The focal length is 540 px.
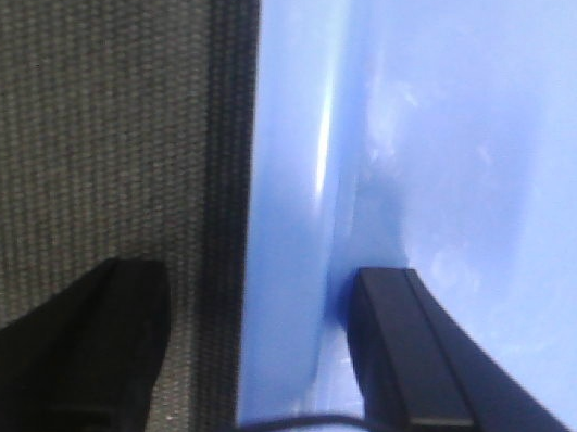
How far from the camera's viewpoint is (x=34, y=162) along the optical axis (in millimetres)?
116

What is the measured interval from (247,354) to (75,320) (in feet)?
0.11

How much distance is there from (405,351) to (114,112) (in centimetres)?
7.7

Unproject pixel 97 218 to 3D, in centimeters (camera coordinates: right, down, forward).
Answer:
(-4.4, 0.1, 12.2)

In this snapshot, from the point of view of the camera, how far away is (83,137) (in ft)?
0.38

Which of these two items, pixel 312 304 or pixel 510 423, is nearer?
pixel 510 423

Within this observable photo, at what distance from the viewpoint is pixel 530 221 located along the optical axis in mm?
134

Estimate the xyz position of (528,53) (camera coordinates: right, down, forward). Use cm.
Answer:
(5.2, -3.5, 11.8)

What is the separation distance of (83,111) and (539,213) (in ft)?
0.36

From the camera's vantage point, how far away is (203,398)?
13.9 centimetres

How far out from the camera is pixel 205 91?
0.379ft

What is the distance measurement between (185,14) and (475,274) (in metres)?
0.09

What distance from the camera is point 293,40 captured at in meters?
0.09

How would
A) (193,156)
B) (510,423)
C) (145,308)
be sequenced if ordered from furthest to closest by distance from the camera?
(193,156)
(145,308)
(510,423)

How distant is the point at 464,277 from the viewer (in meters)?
0.14

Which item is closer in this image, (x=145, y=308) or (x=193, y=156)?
(x=145, y=308)

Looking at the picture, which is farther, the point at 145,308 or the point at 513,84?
the point at 513,84

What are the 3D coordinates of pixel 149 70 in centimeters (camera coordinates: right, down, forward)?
(-3.0, -3.2, 11.3)

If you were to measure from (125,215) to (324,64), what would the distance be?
61mm

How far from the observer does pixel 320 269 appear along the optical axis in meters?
0.11

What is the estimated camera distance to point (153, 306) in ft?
0.33

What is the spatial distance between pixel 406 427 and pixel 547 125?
8.1 cm

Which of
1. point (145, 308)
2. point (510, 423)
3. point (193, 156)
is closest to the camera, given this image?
point (510, 423)
